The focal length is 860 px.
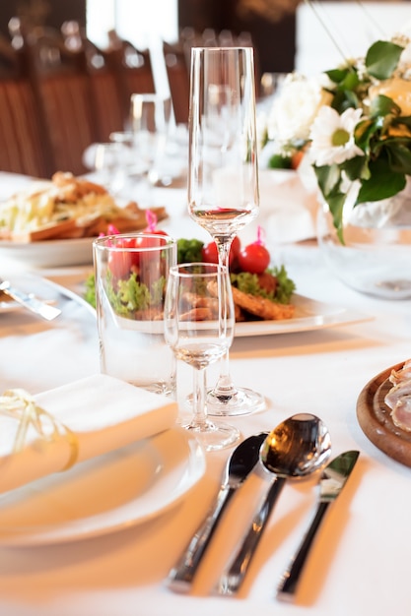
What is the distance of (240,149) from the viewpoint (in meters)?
0.92

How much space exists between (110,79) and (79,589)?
3.29 metres

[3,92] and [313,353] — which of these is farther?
[3,92]

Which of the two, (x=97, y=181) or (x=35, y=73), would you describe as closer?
(x=97, y=181)

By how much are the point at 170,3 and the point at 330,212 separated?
7.16m

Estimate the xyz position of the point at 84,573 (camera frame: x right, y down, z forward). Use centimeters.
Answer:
(-9, 19, 61)

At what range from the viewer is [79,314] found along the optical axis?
4.16 feet

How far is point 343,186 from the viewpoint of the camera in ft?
4.18

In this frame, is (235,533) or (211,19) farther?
(211,19)

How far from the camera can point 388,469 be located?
2.52 feet

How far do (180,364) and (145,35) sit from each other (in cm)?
664

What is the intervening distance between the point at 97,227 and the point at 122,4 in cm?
630

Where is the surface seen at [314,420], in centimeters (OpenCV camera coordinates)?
(10, 10, 78)

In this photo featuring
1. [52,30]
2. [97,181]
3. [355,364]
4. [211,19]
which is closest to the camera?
[355,364]

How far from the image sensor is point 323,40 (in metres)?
7.61

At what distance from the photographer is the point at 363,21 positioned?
723cm

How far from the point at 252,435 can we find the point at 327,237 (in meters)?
0.60

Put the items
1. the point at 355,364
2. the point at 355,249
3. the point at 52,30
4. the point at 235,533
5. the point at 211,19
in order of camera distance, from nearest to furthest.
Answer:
1. the point at 235,533
2. the point at 355,364
3. the point at 355,249
4. the point at 52,30
5. the point at 211,19

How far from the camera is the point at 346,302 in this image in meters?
1.32

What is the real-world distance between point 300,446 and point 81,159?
2730 mm

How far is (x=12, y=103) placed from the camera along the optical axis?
300 centimetres

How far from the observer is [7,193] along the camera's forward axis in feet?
7.00

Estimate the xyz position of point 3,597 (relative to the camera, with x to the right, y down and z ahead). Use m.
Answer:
(-0.14, 0.20, 0.58)
